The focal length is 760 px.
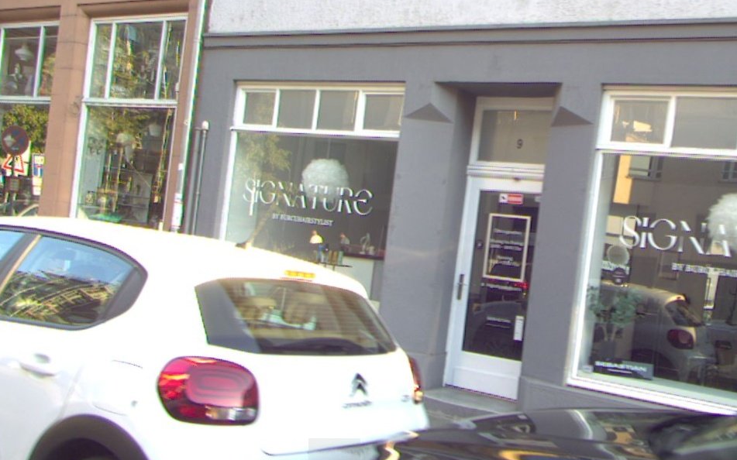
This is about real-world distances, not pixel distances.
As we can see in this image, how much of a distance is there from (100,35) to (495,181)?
6.26 meters

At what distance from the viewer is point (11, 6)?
1179cm

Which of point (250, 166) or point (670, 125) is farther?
point (250, 166)

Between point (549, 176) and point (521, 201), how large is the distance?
699 millimetres

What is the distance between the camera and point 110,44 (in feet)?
35.0

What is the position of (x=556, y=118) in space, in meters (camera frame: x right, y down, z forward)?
(1.69, -0.97, 6.71)

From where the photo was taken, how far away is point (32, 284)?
3815mm

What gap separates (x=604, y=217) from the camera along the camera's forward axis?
267 inches

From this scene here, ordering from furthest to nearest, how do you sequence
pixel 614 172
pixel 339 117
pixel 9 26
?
pixel 9 26 → pixel 339 117 → pixel 614 172

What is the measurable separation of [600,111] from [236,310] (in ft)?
14.3

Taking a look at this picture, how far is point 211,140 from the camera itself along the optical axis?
9.18 m

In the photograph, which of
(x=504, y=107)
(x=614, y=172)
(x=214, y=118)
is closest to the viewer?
(x=614, y=172)

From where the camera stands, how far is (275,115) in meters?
8.73

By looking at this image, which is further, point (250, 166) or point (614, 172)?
point (250, 166)

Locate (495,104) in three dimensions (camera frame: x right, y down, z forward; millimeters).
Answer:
(1294, -1217, 7654)

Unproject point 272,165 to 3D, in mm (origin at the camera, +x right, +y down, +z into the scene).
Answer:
(-1160, -775, 9915)

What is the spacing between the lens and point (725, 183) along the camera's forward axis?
10.2 m

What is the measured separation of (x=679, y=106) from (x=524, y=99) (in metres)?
1.66

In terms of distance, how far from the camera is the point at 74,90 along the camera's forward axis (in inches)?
429

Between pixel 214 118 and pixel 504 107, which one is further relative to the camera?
pixel 214 118

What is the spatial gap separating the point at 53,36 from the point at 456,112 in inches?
277

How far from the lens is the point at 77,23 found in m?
10.9

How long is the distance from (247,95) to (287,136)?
903 mm
